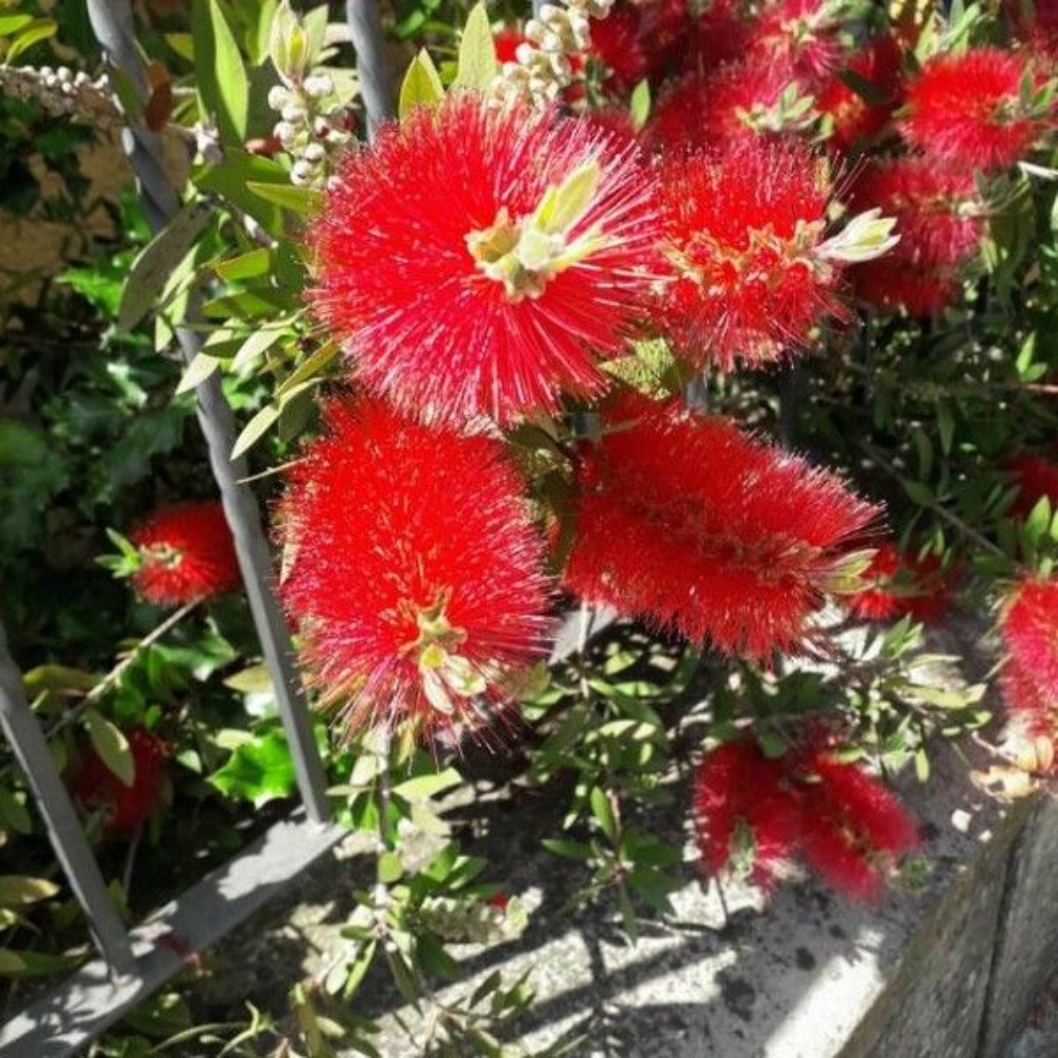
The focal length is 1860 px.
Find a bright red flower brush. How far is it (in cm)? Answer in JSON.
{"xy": [485, 260], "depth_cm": 33.1}
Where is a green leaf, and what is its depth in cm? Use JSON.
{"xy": [159, 263], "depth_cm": 43.5}
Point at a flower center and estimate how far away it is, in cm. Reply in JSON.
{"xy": [540, 237], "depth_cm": 31.4}
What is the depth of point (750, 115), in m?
0.509
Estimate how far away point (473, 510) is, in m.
0.365
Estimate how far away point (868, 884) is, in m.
0.575
